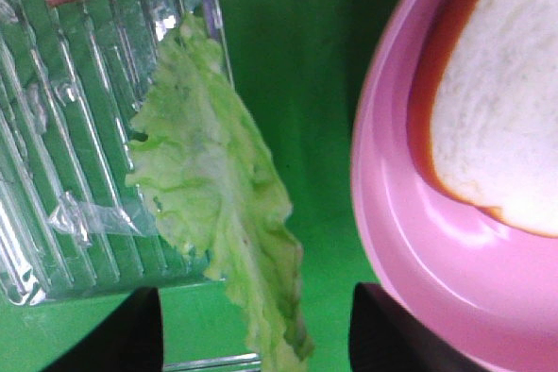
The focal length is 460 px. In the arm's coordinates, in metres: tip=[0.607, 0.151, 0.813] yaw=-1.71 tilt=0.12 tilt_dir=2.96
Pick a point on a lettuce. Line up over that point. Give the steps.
Lettuce: pixel (213, 199)
Where the gripper would land: (252, 184)
Error right in the image ≈ -0.015 m
Error up in the image ≈ -0.002 m
Image right, in the arm's axes = (cos(yaw), sin(yaw)) = (cos(-1.71), sin(-1.71)) = (-0.139, -0.990)
Image up, in the arm's axes = (-sin(yaw), cos(yaw)) = (0.990, -0.139)
Move = error right × image right + error up × image up = -0.015 × (-0.139, -0.990) + (-0.002) × (0.990, -0.139) = (0.000, 0.015) m
New position = tip + move = (0.607, 0.151) + (0.000, 0.015) = (0.607, 0.166) m
Distance to move = √(0.000² + 0.015²) = 0.015 m
Lined up to begin with (within 0.02 m)? 0.015 < 0.02, so yes
